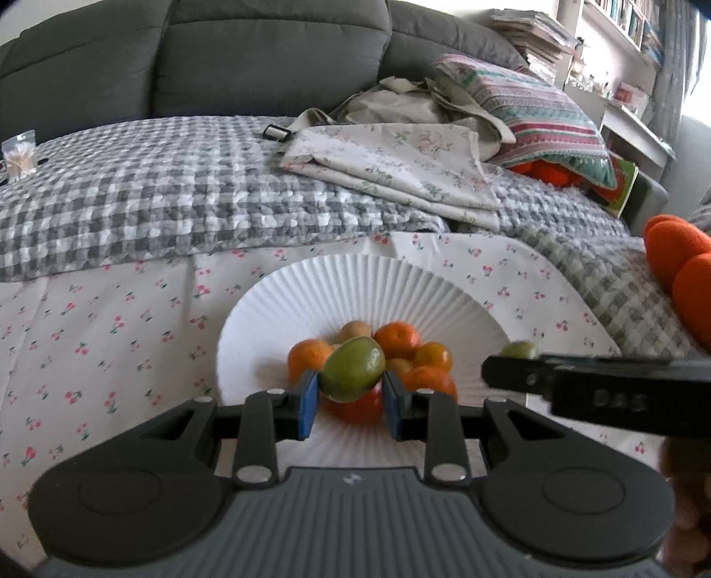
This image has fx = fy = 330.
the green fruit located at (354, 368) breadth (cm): 2.3
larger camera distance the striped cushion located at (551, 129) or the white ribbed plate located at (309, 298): striped cushion
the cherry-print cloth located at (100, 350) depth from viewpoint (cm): 21.6
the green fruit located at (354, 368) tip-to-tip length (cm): 3.2
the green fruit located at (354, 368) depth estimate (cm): 13.9
